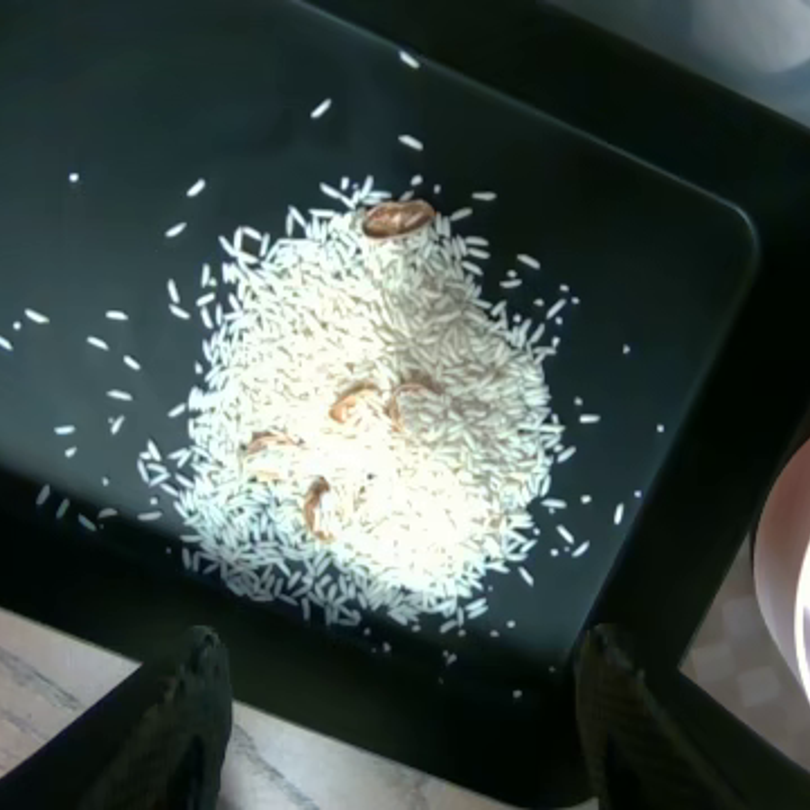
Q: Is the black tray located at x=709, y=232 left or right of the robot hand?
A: Relative to the end effector, the black tray located at x=709, y=232 falls on the right.
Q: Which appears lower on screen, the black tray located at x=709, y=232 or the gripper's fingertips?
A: The gripper's fingertips are lower in the shot.
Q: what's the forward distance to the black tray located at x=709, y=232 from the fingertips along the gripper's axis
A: Ignoring sideways offset, the black tray located at x=709, y=232 is ahead of the fingertips along the gripper's axis by 14.5 cm.
